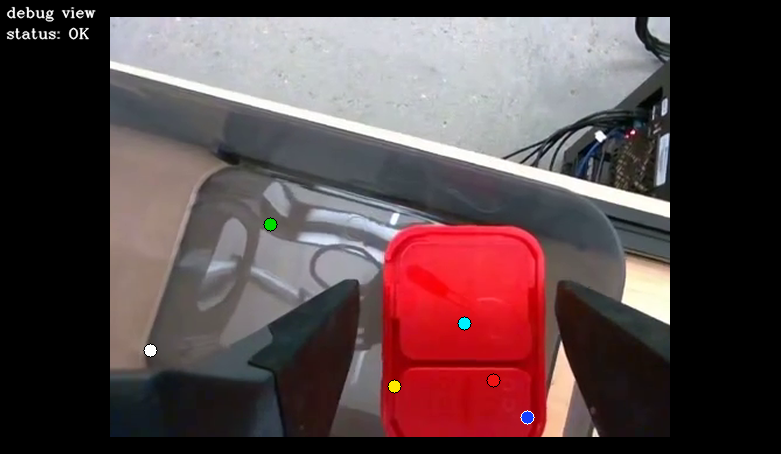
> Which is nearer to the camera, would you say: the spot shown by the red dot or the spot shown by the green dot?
The spot shown by the red dot.
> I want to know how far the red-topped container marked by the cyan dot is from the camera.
4.0 inches.
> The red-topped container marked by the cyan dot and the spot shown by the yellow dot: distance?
1.0 inches.
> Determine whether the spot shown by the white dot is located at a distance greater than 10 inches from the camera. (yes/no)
No.
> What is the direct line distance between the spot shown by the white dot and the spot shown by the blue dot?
7.3 inches.
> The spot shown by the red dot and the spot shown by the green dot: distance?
5.7 inches.
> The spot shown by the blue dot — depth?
3.8 inches.
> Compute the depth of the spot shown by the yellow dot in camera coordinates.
4.0 inches.
